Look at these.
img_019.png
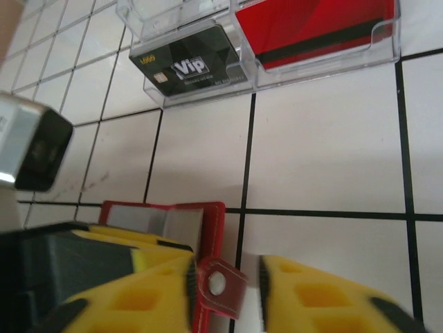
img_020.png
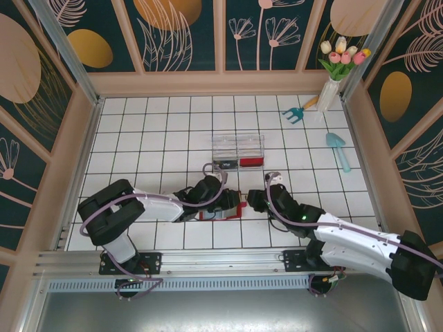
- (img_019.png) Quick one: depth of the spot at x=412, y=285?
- 136 mm
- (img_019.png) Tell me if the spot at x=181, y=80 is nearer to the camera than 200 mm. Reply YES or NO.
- NO
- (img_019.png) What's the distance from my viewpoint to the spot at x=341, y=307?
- 60 mm
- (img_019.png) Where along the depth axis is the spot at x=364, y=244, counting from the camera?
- 152 mm
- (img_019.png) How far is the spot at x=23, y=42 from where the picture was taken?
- 554 mm
